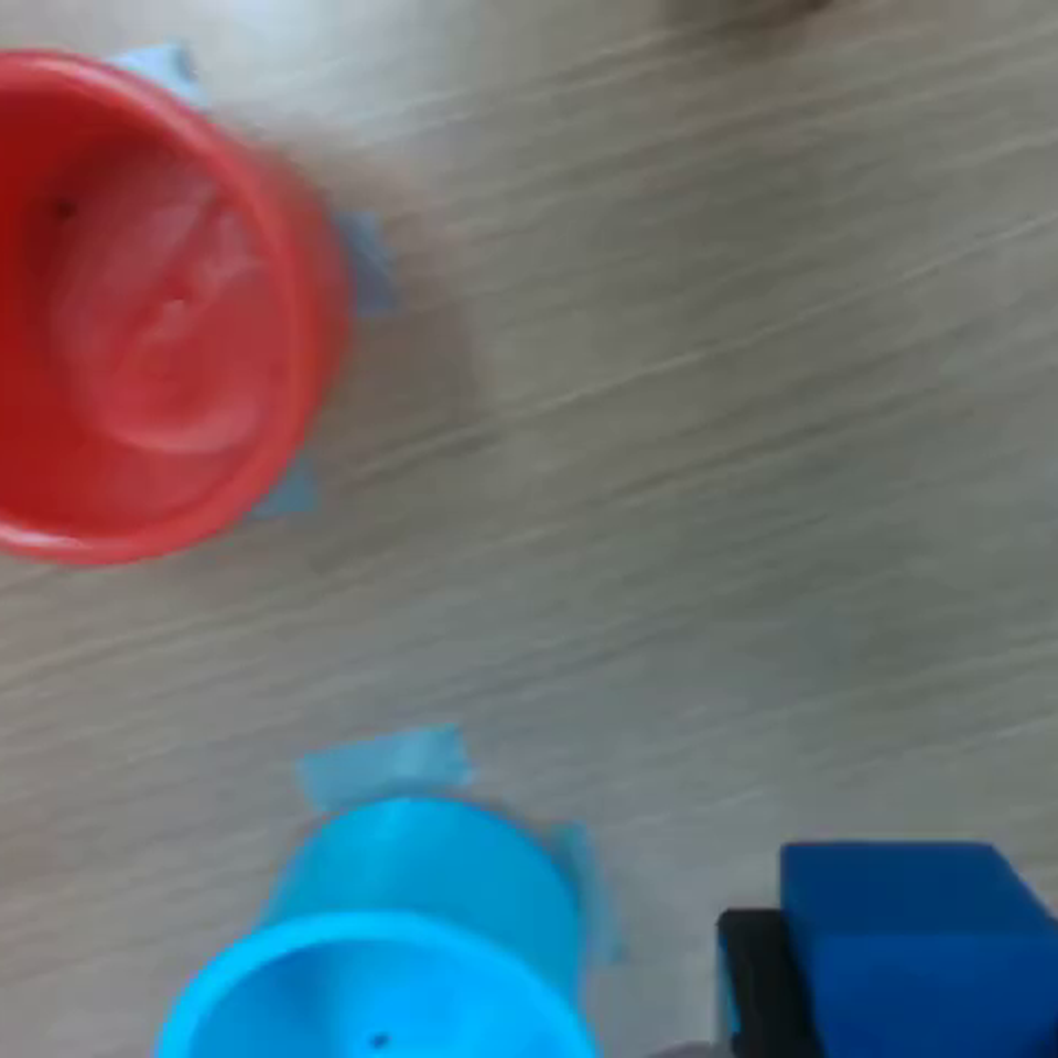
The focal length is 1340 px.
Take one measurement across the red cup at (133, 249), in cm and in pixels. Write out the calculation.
Real span ≈ 8.9 cm
Edges: (133, 76), (133, 558)
Apparent span = 558 − 76 = 482 px
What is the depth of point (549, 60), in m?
0.307
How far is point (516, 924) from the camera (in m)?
0.308
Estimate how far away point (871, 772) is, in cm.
35.5
